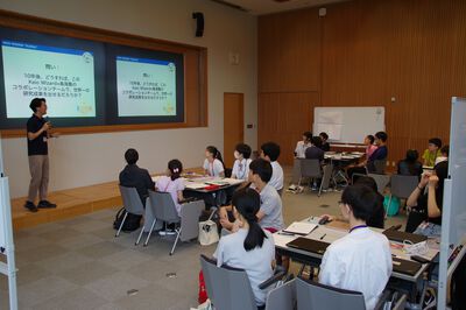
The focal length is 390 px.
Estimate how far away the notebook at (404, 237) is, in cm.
318.4
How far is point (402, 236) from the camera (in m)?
3.171
